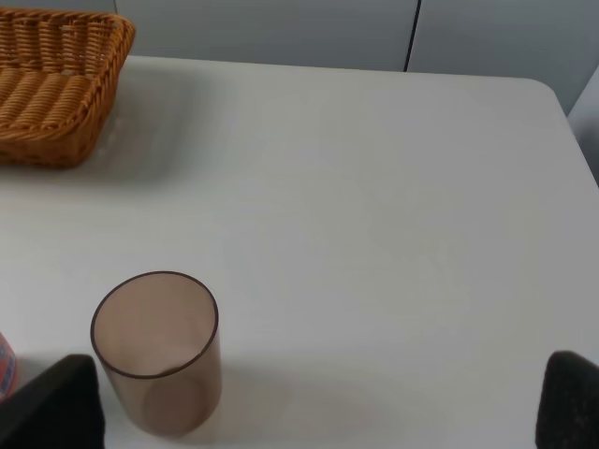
Determine if the brown cup is positioned left of the end effector. Write 1 for yes and 0 for no.
Answer:
1
Could you estimate how far the brown cup is from the camera?
Answer:
37.7 centimetres
